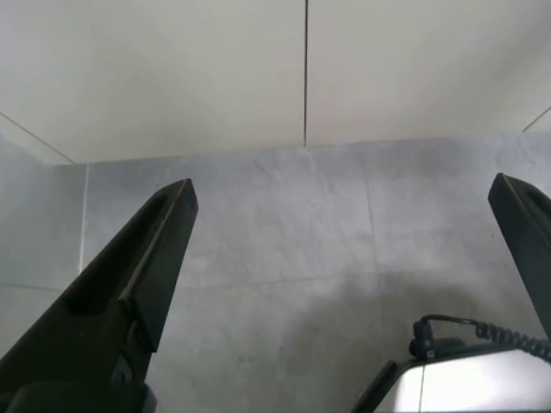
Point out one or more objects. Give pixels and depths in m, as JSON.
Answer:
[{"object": "grey tiled floor", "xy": [329, 228], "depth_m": 0.740}]

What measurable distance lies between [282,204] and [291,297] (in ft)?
0.565

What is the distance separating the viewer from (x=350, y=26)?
402 mm

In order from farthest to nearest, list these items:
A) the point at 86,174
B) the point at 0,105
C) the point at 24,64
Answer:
the point at 86,174
the point at 0,105
the point at 24,64

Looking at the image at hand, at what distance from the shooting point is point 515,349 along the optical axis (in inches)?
18.06

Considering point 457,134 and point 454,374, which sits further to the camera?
point 457,134

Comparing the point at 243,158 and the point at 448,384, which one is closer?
the point at 448,384

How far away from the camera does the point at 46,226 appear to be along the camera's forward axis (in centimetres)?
65.8

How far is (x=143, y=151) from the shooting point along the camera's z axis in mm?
657

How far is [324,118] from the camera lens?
593 millimetres

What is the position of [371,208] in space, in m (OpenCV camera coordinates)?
(0.179, 0.006, 0.747)

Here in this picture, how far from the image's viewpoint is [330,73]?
18.87 inches

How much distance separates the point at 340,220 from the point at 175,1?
0.478m

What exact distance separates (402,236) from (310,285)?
0.633ft

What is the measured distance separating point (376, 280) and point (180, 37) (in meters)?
0.502

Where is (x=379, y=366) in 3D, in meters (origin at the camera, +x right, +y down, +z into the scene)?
(0.175, 0.273, 0.668)

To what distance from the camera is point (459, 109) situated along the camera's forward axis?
1.886ft

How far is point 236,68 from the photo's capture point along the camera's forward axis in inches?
18.33
